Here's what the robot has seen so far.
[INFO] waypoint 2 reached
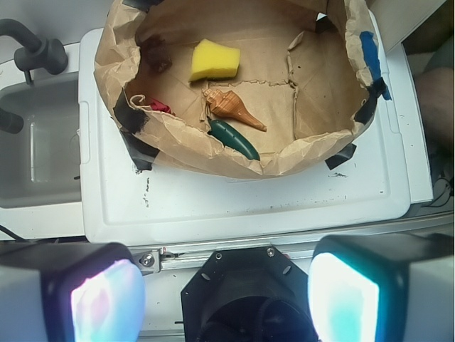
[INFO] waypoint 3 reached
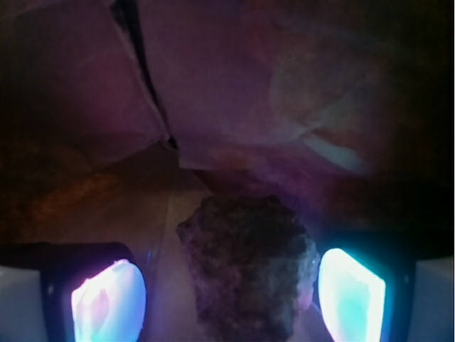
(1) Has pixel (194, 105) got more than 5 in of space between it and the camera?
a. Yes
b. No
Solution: b. No
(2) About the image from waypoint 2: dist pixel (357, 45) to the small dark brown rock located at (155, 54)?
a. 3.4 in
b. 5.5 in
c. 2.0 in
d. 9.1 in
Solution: d. 9.1 in
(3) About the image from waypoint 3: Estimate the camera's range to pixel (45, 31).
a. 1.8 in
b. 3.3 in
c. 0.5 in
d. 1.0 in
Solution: a. 1.8 in
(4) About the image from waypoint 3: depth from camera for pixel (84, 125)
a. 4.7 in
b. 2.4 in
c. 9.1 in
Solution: b. 2.4 in
